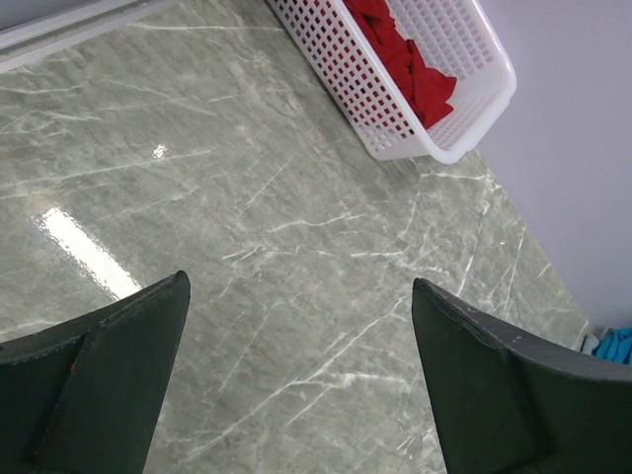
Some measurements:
I want to know how far point column 41, row 363 is from the camera. No need to be exact.
Answer: ~7 cm
Is the camera closer to point column 328, row 224 than to point column 51, row 396? Return a boolean.
Answer: false
Q: distance between point column 173, row 395 and point column 41, row 363? No need to be exact.
Answer: ~26 cm
How far from point column 328, row 224 is point column 424, row 91? No need to be exact.
Answer: ~24 cm
When you look at this picture and think about how far things are from the camera, which would you say is nearer, point column 348, row 248 or point column 424, row 91?
Answer: point column 348, row 248
Could you figure out which of point column 371, row 179 and point column 173, row 395 is farther away?
Answer: point column 371, row 179
